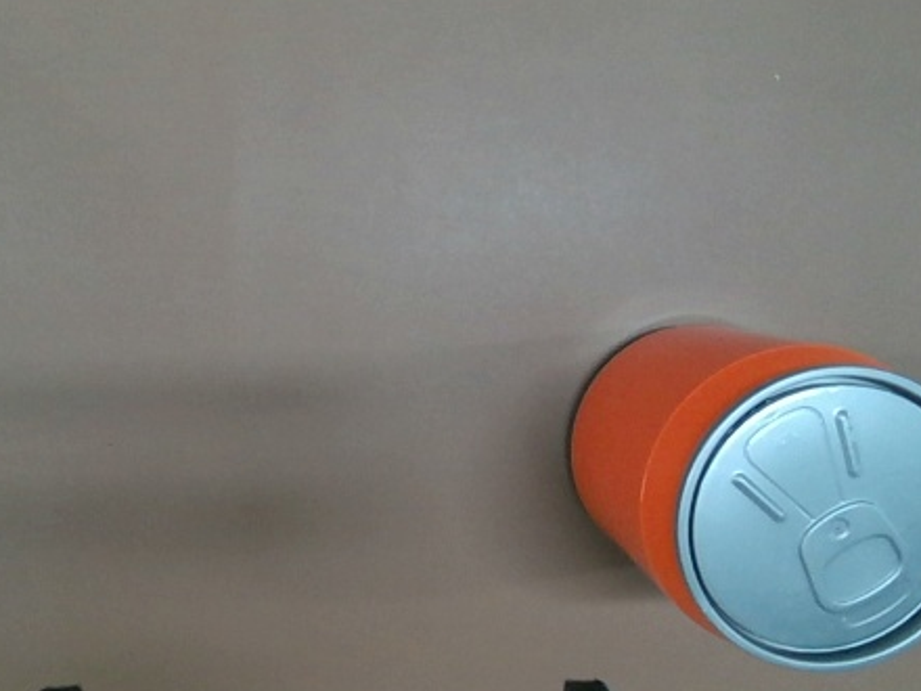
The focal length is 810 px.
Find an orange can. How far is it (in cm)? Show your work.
Pixel: (790, 484)
Opposite edges: (702, 625), (853, 352)
Span in pixels = √((853 - 702)² + (625 - 352)²) = 312 px
Actual span ≈ 16.5 cm
Depth = focal length · actual span / span in pixels = 810 · 16.5 / 312 = 42.8 cm
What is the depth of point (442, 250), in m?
0.60
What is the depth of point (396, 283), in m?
0.61
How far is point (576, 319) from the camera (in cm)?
61.1
